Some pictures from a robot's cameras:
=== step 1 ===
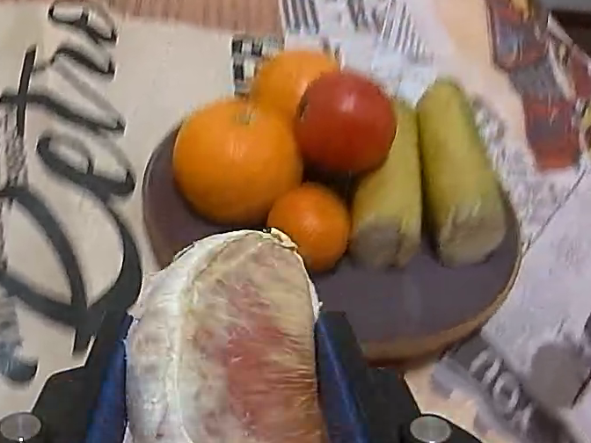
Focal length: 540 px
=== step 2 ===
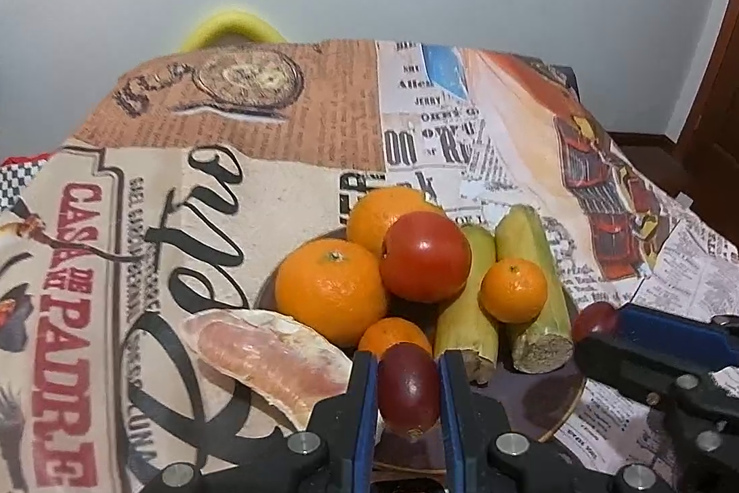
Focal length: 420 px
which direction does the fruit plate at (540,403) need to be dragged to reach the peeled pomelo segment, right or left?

left

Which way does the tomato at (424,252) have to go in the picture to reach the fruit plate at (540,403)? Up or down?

down

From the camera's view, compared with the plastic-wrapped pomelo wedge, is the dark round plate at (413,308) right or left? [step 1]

right

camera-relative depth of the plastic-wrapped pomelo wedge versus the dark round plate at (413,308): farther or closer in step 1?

closer

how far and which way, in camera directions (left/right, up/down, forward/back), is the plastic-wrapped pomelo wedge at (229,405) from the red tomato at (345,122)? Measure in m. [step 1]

0.050 left, then 0.071 down, then 0.130 back

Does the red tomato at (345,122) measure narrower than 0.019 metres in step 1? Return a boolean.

False

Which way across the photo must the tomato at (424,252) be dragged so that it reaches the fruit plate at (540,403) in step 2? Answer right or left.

right

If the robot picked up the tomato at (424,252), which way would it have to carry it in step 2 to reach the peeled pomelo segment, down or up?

down

